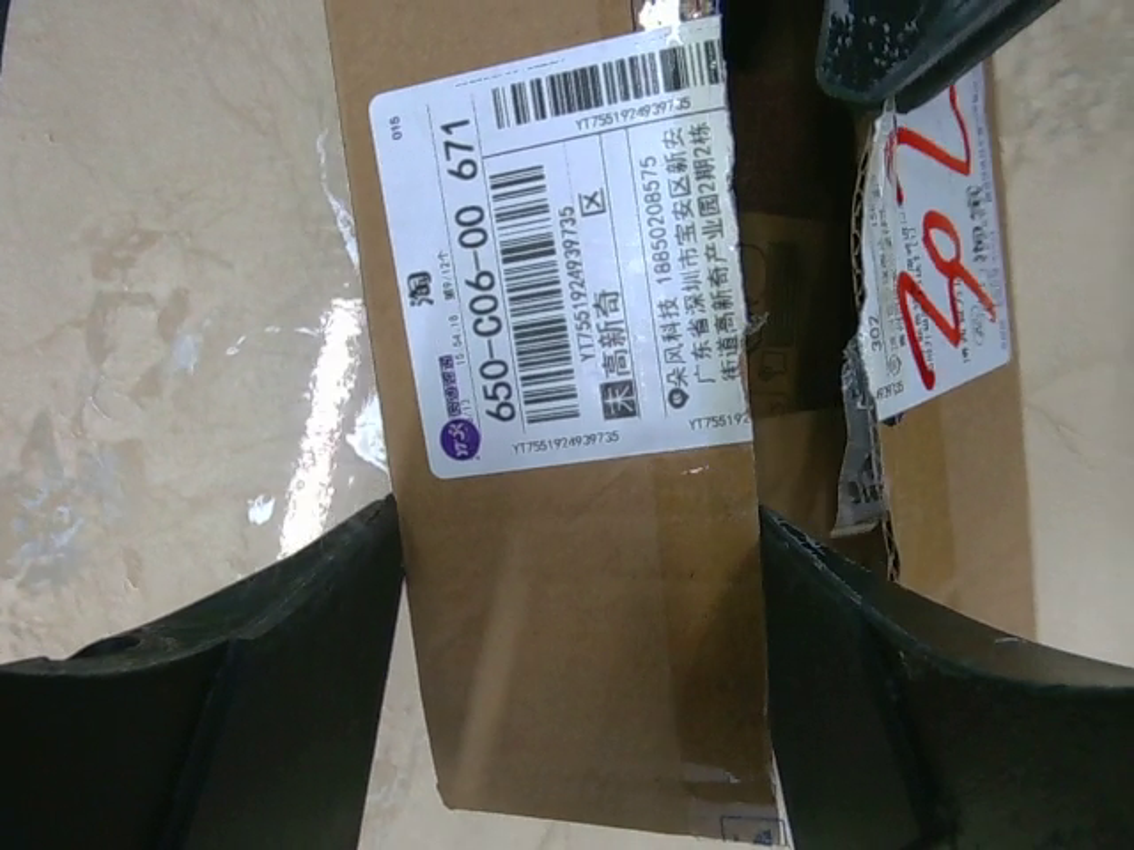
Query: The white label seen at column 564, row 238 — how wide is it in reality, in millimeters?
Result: 63 mm
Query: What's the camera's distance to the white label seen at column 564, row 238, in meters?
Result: 0.125 m
